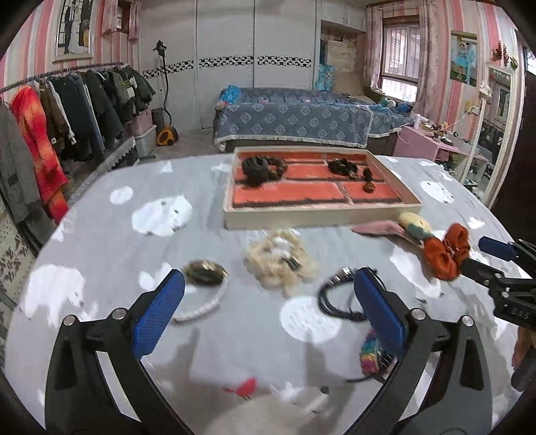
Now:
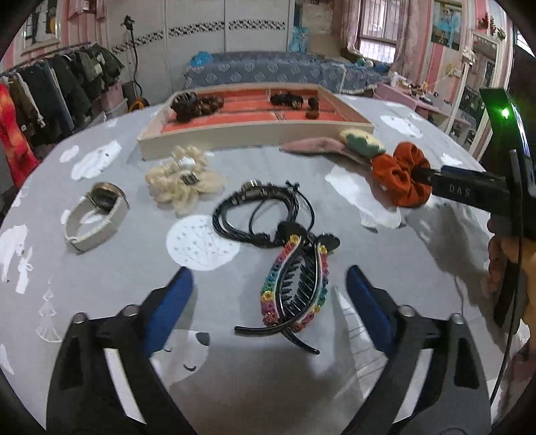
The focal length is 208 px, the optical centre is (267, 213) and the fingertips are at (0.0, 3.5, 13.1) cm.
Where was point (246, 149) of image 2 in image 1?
[324, 228]
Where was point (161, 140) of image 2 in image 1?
[249, 214]
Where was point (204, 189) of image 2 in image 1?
[306, 273]
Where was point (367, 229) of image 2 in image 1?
[420, 300]
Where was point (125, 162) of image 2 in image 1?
[205, 227]
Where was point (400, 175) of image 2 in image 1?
[444, 257]
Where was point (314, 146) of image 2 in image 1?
[381, 230]
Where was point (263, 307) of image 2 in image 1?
[364, 364]
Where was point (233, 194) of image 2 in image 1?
[330, 279]
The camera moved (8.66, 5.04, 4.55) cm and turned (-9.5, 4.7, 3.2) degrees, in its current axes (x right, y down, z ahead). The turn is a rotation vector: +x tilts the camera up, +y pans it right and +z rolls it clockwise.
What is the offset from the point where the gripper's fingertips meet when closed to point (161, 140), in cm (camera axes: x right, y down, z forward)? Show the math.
Same point in image 1: (249, 214)
Lens distortion: too large to triangulate
Depth by eye ≈ 22.5 cm
Right of the camera ≈ -13.3 cm
Down from the camera ≈ -9.1 cm
Offset = (right, down, depth) - fingertips = (-13.3, -9.1, 22.5) - (0.0, 3.5, 13.1) = (-13.3, -12.6, 9.4) cm
Between the fingers? no
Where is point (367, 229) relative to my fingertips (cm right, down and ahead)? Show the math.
Same point in image 1: (420, 300)
Lens distortion: too large to triangulate
Depth by eye ≈ 17.1 cm
Right of the camera ≈ 9.0 cm
Down from the camera ≈ 1.4 cm
Offset = (right, down, depth) - fingertips = (9.0, 1.4, 17.1) - (0.0, 3.5, 13.1) = (9.0, -2.1, 4.0) cm
Between the fingers? no
